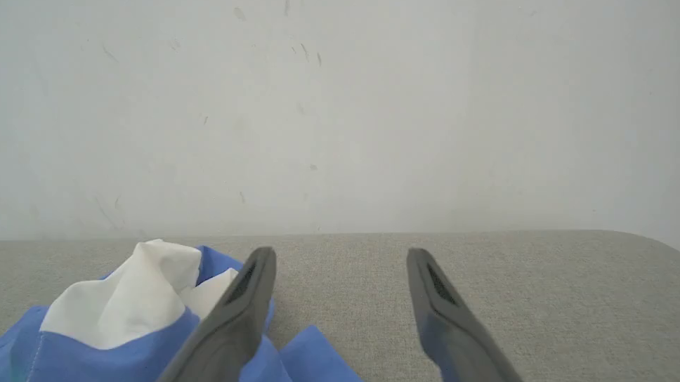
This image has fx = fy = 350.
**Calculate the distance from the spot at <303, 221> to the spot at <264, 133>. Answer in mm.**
Around 156 mm

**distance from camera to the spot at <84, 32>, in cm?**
Around 48.1 cm

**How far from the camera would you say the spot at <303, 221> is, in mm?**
Around 580 mm

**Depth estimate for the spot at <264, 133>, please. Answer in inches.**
Around 20.5 in

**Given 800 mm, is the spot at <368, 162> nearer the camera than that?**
Yes

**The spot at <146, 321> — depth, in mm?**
Around 167 mm

